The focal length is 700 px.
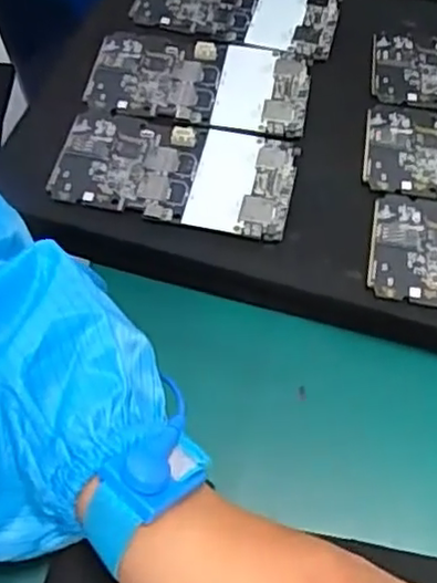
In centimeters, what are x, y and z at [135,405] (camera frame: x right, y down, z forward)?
(-3.2, 4.4, 27.9)

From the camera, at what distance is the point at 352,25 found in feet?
1.486

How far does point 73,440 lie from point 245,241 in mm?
153

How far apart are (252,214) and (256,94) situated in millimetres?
87

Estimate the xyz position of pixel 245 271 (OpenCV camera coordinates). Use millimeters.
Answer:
(14, -11, 364)

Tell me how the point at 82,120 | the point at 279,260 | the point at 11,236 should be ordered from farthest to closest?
the point at 82,120, the point at 279,260, the point at 11,236

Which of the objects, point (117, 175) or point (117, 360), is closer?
point (117, 360)

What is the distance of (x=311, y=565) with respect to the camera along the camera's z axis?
0.234 m

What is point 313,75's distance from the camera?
1.408ft

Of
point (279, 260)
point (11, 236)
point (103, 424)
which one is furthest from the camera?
point (279, 260)

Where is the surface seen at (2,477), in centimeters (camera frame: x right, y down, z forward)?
(-8.3, 7.2, 27.9)

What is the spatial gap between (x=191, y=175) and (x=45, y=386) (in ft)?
0.542

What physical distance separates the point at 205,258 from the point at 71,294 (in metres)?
0.103

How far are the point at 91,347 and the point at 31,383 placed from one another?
26 millimetres

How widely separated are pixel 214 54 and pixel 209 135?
0.202 feet

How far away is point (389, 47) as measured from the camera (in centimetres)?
43.9

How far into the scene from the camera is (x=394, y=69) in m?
0.430

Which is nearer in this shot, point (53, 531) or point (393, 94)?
point (53, 531)

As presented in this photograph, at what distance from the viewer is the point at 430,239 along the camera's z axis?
369 millimetres

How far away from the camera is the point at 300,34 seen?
441 millimetres

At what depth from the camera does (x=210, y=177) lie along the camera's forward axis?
387 mm

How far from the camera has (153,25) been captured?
1.458ft

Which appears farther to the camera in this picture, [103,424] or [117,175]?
[117,175]
